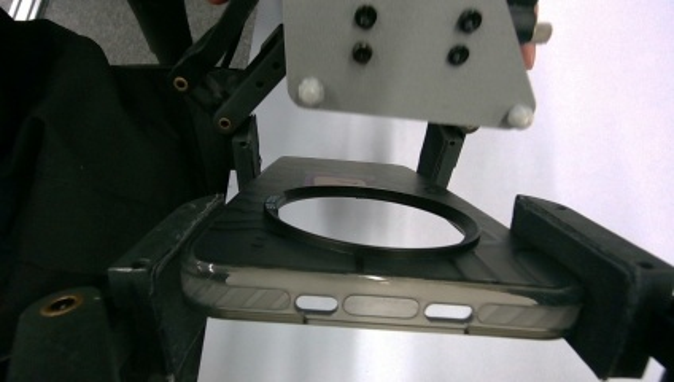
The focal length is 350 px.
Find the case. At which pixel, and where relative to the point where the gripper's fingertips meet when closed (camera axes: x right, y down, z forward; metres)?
[372,298], offset (-0.002, 0.013, -0.048)

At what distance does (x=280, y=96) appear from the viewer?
0.878 ft

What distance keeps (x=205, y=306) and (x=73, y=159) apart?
241 millimetres

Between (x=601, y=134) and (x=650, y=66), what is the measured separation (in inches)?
3.30

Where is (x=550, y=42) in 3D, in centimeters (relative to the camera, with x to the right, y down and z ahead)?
(18.2, -12.6, 29.1)

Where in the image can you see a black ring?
(372, 245)

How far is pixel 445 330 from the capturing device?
0.066 metres

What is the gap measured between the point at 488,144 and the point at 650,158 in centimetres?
12.7

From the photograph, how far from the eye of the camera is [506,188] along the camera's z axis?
0.835 feet

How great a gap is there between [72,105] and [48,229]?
9.1 cm

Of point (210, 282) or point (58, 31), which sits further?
point (58, 31)

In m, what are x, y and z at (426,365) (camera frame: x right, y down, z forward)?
(0.058, 0.112, 0.220)

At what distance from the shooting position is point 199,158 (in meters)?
0.341

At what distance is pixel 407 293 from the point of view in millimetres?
64

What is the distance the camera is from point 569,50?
0.290 metres

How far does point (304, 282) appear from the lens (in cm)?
6.3

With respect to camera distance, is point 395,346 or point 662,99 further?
point 662,99

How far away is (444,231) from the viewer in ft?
0.803

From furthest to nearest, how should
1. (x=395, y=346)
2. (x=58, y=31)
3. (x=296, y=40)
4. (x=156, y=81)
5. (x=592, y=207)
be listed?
(x=156, y=81) > (x=58, y=31) > (x=592, y=207) > (x=395, y=346) > (x=296, y=40)
